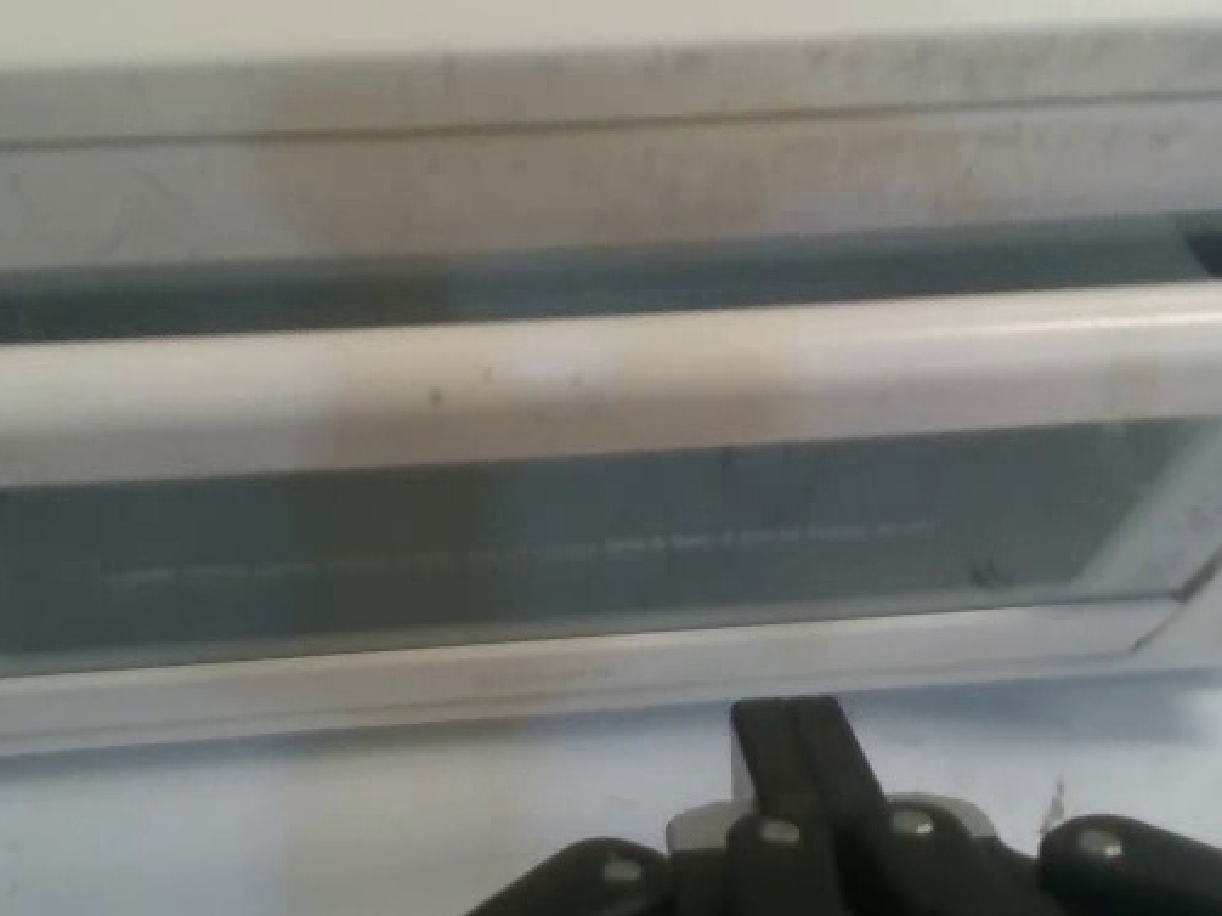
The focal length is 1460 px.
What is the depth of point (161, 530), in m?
0.499
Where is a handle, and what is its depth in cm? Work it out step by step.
Position in the image: (530, 385)
Edges: (523, 323), (530, 457)
Span in the image = √((530 − 523)² + (457 − 323)²) = 134 px
Real span ≈ 2.2 cm
Distance from the camera = focal length × real span / span in the image = 1460 × 2.2 / 134 = 24.0 cm
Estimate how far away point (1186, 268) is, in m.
0.287
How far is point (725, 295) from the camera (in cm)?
28.5
